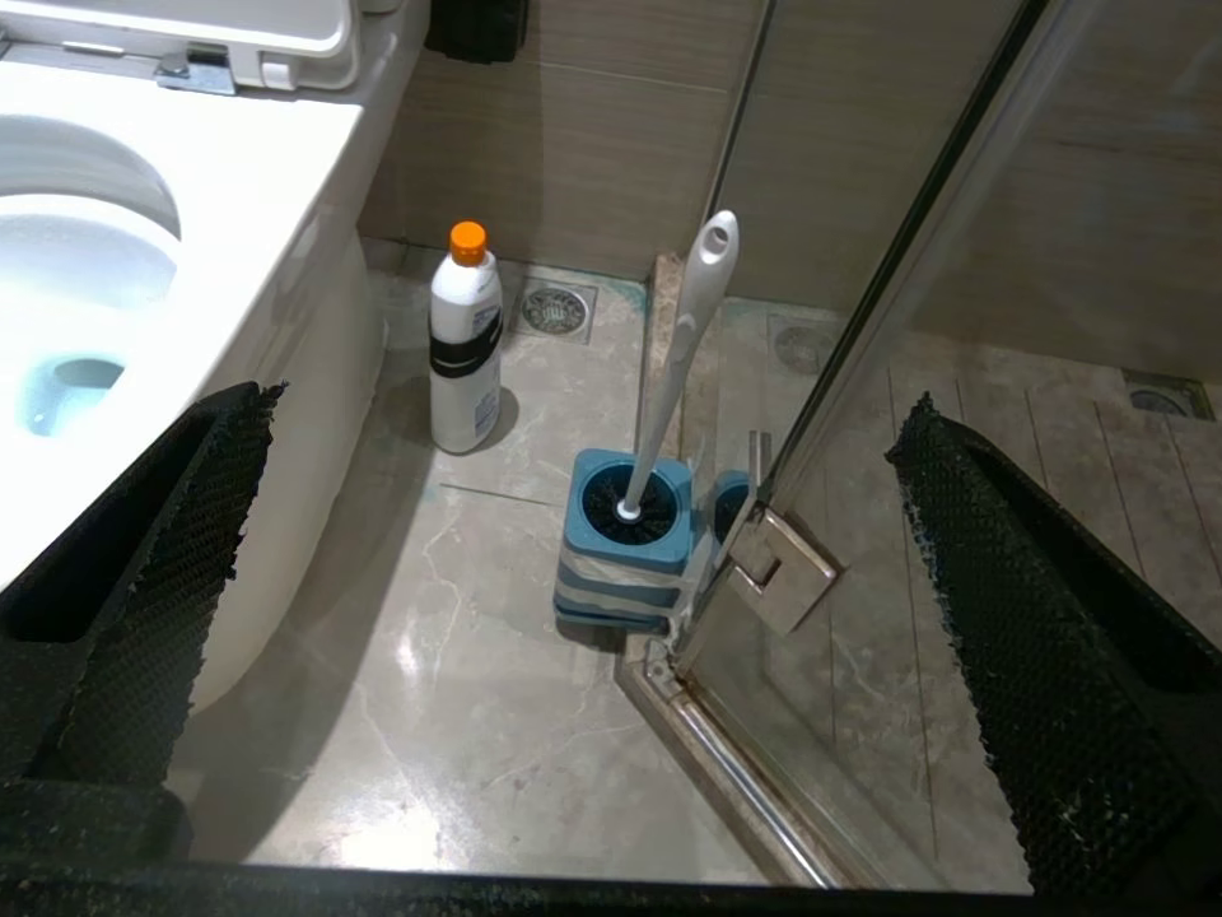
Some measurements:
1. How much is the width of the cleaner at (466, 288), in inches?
I'd put it at 2.7 in.
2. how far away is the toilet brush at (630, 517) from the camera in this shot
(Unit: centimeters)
I'd say 66.7 cm.
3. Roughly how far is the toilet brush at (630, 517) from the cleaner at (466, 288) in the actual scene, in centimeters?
~24.6 cm
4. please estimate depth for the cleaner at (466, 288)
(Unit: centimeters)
I'd say 72.1 cm.
